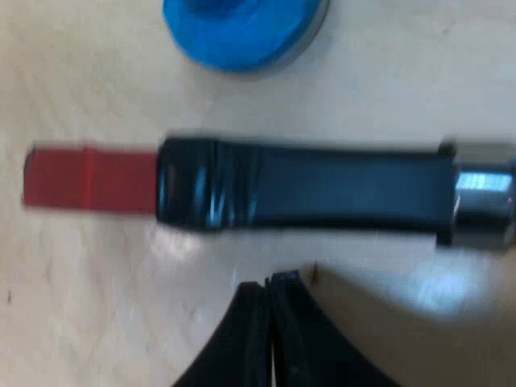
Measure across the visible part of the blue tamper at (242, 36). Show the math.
Actual size ≈ 4.2 cm
Endpoints: (172, 36), (314, 36)
Size in pixels = 314 − 172 = 142 px
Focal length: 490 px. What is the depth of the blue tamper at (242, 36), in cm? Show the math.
Depth = focal length × actual size ÷ size in pixels = 490 × 4.2 ÷ 142 = 14.5 cm
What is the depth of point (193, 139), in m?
0.12
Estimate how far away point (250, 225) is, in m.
0.11
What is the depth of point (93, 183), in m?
0.13
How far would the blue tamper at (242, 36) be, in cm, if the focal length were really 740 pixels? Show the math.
Depth = focal length × actual size ÷ size in pixels = 740 × 4.2 ÷ 142 = 21.9 cm
